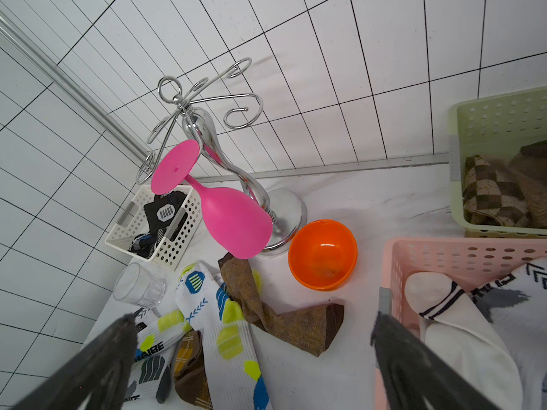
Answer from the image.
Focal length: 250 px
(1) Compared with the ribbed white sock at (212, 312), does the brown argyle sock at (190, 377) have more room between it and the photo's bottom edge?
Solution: no
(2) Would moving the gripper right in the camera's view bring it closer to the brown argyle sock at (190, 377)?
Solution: no
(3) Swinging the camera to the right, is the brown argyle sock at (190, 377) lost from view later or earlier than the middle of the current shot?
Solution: earlier
